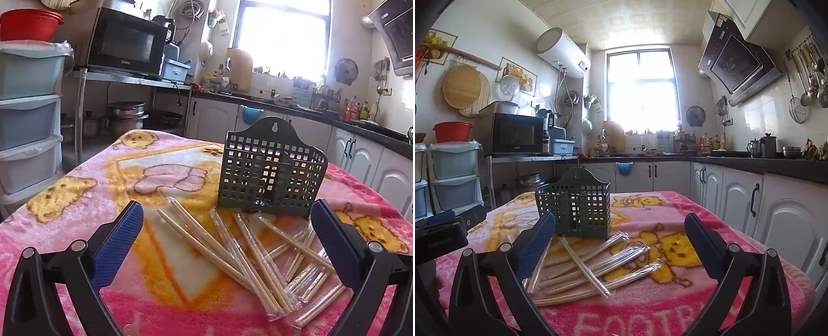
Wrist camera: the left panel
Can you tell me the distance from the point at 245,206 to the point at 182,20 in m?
2.019

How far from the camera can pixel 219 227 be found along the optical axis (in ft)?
0.953

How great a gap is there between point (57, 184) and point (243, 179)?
0.341 meters

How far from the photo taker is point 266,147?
37.2 centimetres

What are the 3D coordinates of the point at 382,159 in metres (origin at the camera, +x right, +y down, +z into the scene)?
(0.822, -0.014, 0.699)

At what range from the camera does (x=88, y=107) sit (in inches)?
42.49

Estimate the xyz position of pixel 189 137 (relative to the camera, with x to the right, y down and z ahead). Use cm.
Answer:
(-15.3, -26.8, 183.7)

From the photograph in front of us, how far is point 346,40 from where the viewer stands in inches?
61.93

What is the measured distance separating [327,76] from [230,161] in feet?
7.044

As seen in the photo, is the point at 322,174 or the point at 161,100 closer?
the point at 322,174

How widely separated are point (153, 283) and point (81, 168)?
0.322 meters

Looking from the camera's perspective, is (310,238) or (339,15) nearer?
(310,238)

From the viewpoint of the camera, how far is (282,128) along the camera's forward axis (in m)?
0.360

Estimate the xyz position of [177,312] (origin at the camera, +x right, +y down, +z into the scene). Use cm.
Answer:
(-3.0, 13.5, 15.6)

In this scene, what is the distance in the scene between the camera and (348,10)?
1432mm

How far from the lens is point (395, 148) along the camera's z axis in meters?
0.595

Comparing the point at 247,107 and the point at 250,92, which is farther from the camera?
the point at 250,92

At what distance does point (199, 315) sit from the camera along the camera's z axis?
156mm

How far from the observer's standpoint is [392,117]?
46.95 inches

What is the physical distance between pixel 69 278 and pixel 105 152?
1.680ft

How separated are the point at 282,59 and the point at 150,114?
1.573 metres

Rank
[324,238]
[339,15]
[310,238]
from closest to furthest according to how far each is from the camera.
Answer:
1. [324,238]
2. [310,238]
3. [339,15]

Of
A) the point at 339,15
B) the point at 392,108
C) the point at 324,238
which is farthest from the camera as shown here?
the point at 339,15
